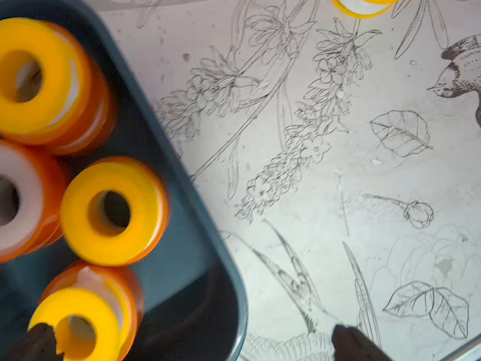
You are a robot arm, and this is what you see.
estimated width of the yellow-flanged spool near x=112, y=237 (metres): 0.065
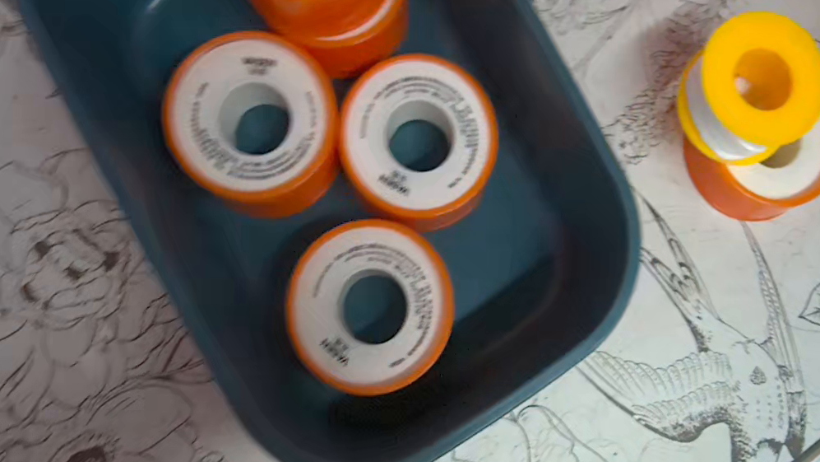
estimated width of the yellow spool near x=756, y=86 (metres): 0.056
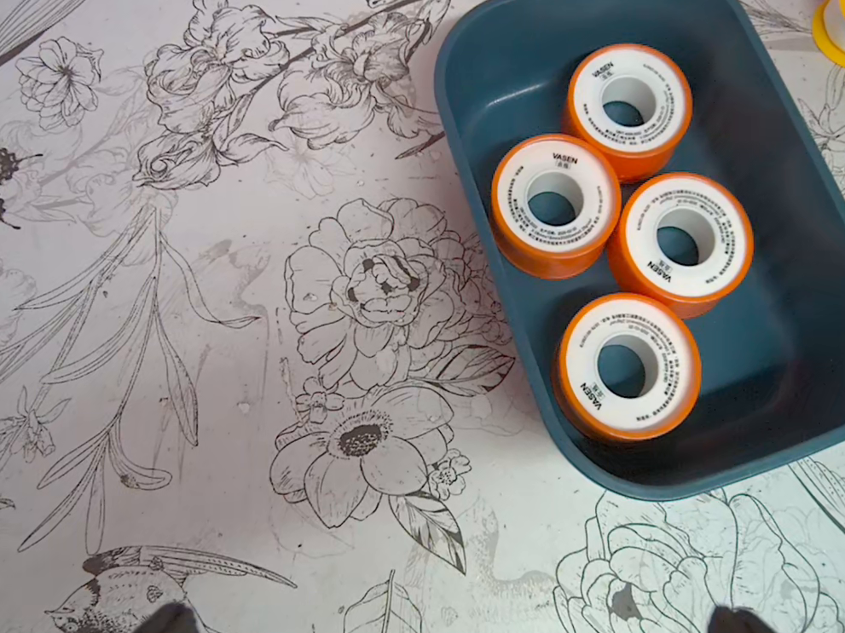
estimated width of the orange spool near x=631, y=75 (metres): 0.071
